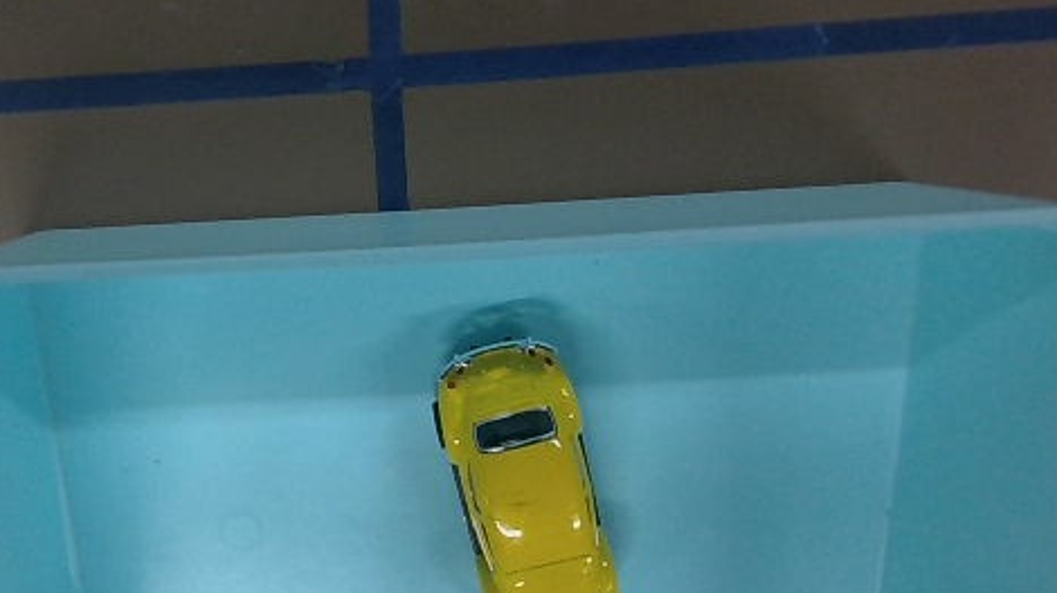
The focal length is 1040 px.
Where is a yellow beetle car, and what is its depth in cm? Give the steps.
Pixel: (504, 412)
Edges: (461, 502), (588, 470)
Size in the image = √((588 − 461)² + (502 − 470)²) = 131 px
Actual size ≈ 4.2 cm
Distance = focal length × actual size ÷ size in the image = 1040 × 4.2 ÷ 131 = 33.3 cm
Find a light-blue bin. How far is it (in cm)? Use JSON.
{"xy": [169, 481], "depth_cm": 37.3}
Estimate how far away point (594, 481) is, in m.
0.37
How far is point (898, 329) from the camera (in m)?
0.35
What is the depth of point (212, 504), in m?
0.38
